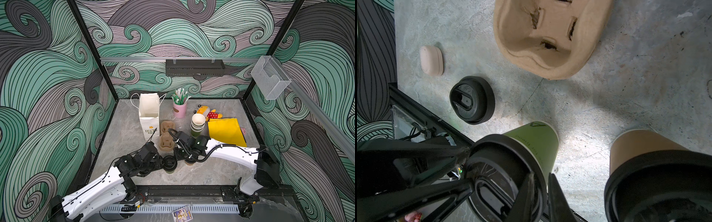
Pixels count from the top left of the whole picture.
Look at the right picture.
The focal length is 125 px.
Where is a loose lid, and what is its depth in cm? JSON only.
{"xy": [472, 100], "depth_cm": 22.7}
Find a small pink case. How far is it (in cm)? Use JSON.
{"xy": [432, 60], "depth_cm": 26.0}
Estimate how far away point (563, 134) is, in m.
0.200
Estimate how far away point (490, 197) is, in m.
0.106
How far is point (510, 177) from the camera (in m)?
0.093
